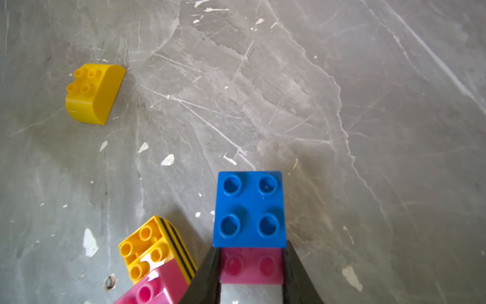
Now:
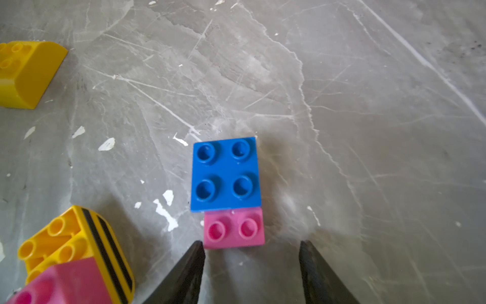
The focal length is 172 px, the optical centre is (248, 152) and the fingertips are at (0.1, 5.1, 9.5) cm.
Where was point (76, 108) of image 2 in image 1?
[139, 125]
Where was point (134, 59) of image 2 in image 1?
[184, 80]
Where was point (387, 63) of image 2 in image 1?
[425, 91]
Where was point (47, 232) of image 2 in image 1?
[139, 237]
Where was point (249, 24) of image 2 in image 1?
[289, 46]
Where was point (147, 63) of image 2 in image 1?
[196, 84]
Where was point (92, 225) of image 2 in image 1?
[168, 232]
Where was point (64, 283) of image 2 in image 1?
[165, 281]
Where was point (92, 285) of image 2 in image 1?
[178, 281]
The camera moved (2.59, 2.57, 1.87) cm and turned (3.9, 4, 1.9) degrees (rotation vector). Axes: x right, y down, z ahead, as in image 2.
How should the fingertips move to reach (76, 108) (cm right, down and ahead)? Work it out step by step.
In image 1: (139, 125)
Lens distortion: small
Without the rotation = (139, 125) rotated by (-3.9, -4, -1.9) degrees = (122, 140)
Shift in x = 122 - 76 = 46 px
Pixels from centre = 122 - 248 = -126 px
Depth = (focal length × move right - pixels from centre × move ahead) / shift = (172 × 2.59 - (-126) × 1.87) / 46 = (445.48 - (-235.62)) / 46 = 681.1 / 46 = 14.8 cm
Right of the camera ≈ -14.9 cm
Down from the camera ≈ -3.6 cm
Offset = (right, down, depth) - fingertips = (-14.9, -3.6, 14.8) - (0.1, 5.1, 9.5) = (-15.0, -8.7, 5.3) cm
Between the fingers? no
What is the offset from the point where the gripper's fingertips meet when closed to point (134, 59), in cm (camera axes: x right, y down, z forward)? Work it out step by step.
In image 1: (184, 80)
Lens distortion: small
Without the rotation = (184, 80) rotated by (-3.9, -4, -1.9) degrees = (170, 94)
Shift in x = 170 - 134 = 36 px
Pixels from centre = 170 - 248 = -78 px
Depth = (focal length × move right - pixels from centre × move ahead) / shift = (172 × 2.59 - (-78) × 1.87) / 36 = (445.48 - (-145.86)) / 36 = 591.34 / 36 = 16.4 cm
Right of the camera ≈ -11.0 cm
Down from the camera ≈ -8.4 cm
Offset = (right, down, depth) - fingertips = (-11.0, -8.4, 16.4) - (0.1, 5.1, 9.5) = (-11.1, -13.5, 6.9) cm
Between the fingers? no
